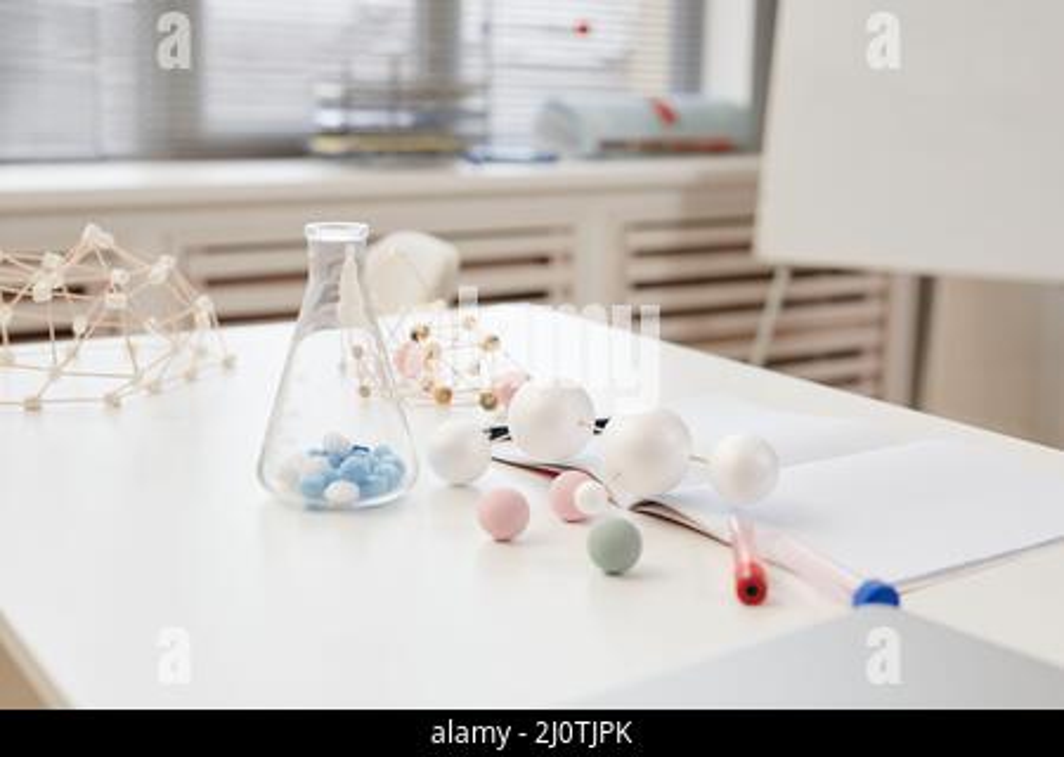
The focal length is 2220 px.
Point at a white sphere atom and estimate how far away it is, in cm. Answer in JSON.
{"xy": [646, 453], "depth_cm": 114.1}
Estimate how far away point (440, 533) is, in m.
1.135
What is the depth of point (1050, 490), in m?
1.206
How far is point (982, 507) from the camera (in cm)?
116.8
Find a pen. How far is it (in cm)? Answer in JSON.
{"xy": [828, 573], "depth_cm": 105.8}
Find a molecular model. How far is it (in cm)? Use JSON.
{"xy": [445, 360], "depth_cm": 148.7}
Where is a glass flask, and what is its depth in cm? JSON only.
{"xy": [336, 391], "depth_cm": 116.8}
